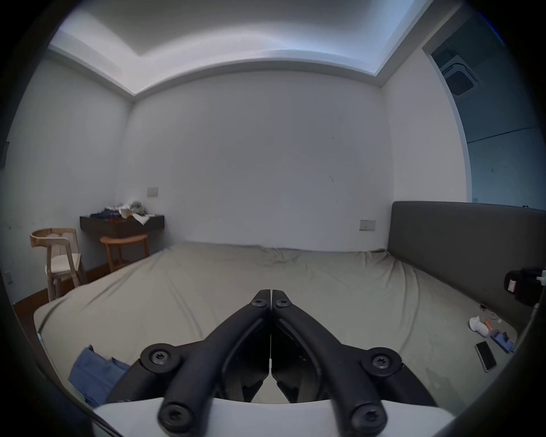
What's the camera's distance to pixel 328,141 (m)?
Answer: 1.30 metres
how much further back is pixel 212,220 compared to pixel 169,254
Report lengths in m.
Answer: 0.38 metres
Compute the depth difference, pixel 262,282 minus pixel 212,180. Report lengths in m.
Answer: -0.59 metres
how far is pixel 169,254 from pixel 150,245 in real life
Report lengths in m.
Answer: 0.77 metres
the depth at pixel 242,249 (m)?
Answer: 1.33 metres
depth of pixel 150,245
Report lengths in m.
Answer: 1.49 metres
